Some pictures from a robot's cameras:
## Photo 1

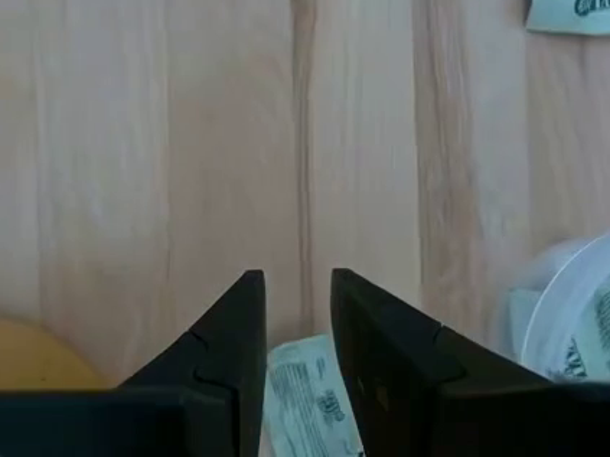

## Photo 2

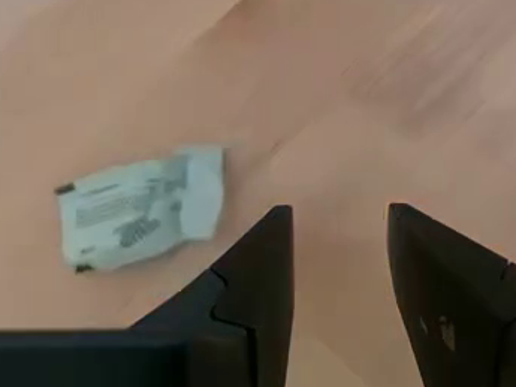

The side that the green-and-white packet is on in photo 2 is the left.
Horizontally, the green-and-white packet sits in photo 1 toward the right.
